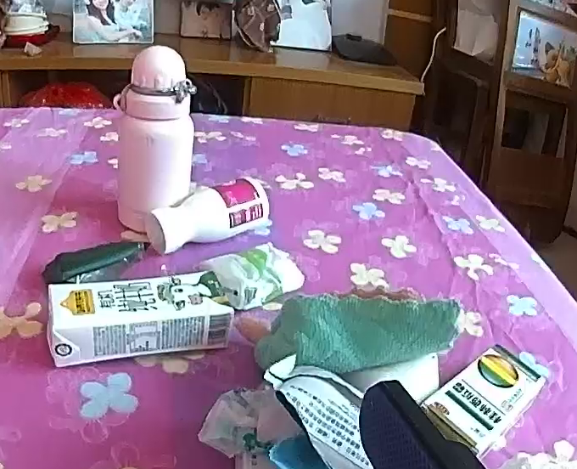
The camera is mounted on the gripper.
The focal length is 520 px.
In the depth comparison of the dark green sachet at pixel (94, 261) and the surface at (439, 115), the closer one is the dark green sachet at pixel (94, 261).
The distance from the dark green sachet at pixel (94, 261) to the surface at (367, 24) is 162 centimetres.
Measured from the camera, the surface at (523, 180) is 150 centimetres away.
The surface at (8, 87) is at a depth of 128 centimetres.
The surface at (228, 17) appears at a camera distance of 162 centimetres.
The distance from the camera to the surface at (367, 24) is 174 centimetres.
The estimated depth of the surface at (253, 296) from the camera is 40 centimetres.
